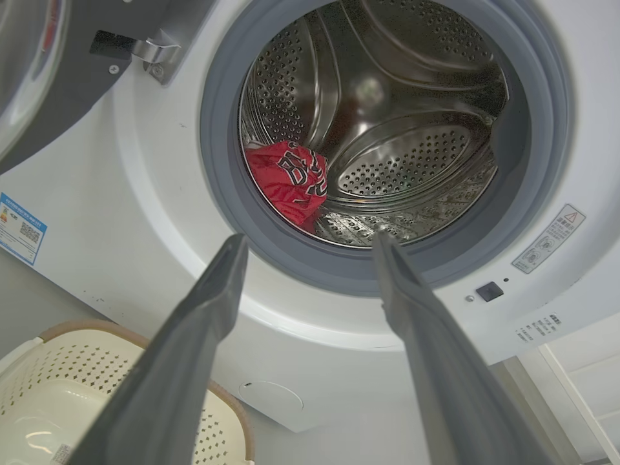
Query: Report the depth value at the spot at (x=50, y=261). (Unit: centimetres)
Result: roughly 45.8 cm
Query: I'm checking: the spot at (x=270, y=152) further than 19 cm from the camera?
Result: yes
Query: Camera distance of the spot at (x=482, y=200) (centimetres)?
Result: roughly 36.3 cm
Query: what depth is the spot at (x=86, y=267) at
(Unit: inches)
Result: roughly 17.6 in
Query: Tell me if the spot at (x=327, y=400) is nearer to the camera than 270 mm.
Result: no
